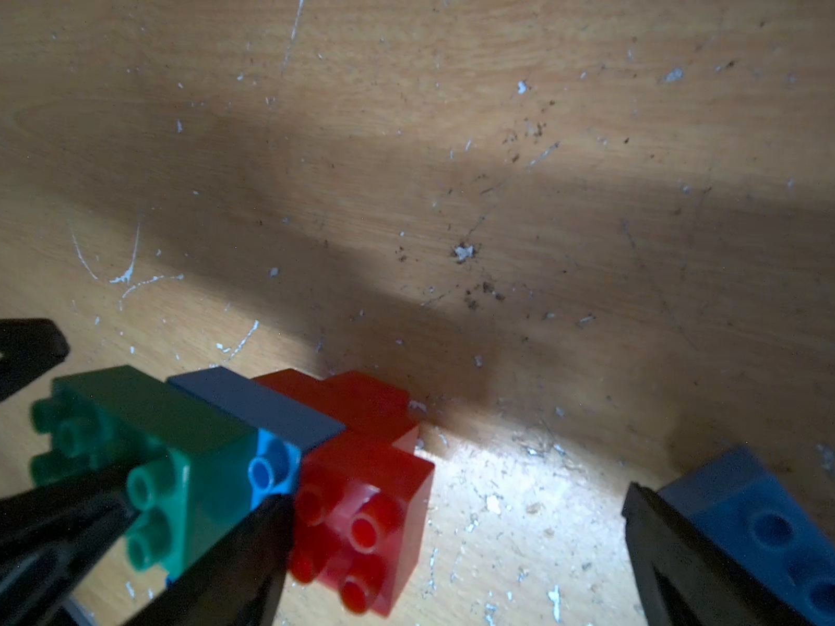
**Question:** The half-built heart at (356, 476) doesn't move. Which way, right or left, does the long light blue brick at (774, 531) need to travel in the image to reach it?
**Answer:** left

**Question:** robot gripper, reach the half-built heart at (356, 476): which vertical image direction?
**Answer:** up

